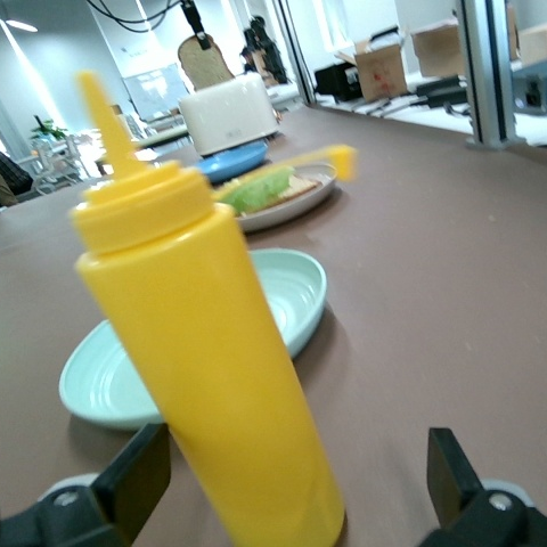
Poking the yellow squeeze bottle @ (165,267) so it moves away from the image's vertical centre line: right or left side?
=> right
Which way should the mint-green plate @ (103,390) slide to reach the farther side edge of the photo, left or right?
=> right
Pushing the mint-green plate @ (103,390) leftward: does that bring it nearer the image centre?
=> no
